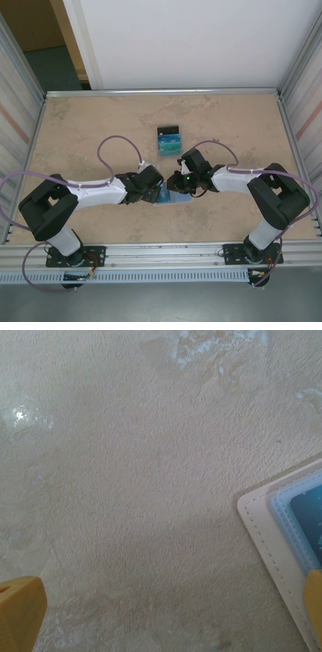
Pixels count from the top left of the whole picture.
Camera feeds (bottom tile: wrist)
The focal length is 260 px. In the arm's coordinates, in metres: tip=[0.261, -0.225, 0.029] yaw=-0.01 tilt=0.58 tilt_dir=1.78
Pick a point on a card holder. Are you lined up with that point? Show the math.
Card holder: pixel (264, 525)
Spot straight below the gripper: (176, 576)
Offset right in the image ≈ 0.035 m
Offset up in the image ≈ 0.022 m
Image right, in the arm's axes = (cos(yaw), sin(yaw)) = (cos(-0.01), sin(-0.01)) = (1.000, -0.010)
Image up, in the arm's axes = (-sin(yaw), cos(yaw)) = (0.010, 1.000)
Move = offset right × image right + offset up × image up = 0.035 × (1.000, -0.010) + 0.022 × (0.010, 1.000) = (0.035, 0.022) m
Target = tip + move = (0.261, -0.225) + (0.035, 0.022) = (0.296, -0.203) m
Length of the move = √(0.035² + 0.022²) = 0.041 m
Lined up (within 0.02 m)? 0.041 ≥ 0.02, so no
